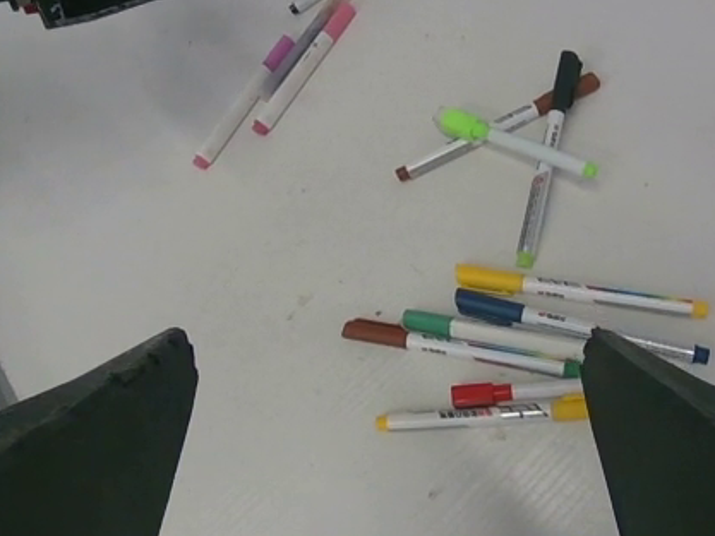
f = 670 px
(1) Which is closer to where the photo was taken from, the surface at (x=66, y=535) or the surface at (x=402, y=202)?
Solution: surface at (x=66, y=535)
(2) Which is closer to where the photo was taken from, the surface at (x=379, y=291) or the surface at (x=96, y=194)?
Solution: surface at (x=379, y=291)
(3) Which is closer to where the photo was taken from, the surface at (x=600, y=225) or the surface at (x=180, y=144)?
Solution: surface at (x=600, y=225)
(4) What's the camera depth reading for the surface at (x=499, y=95) in m?
Solution: 0.444
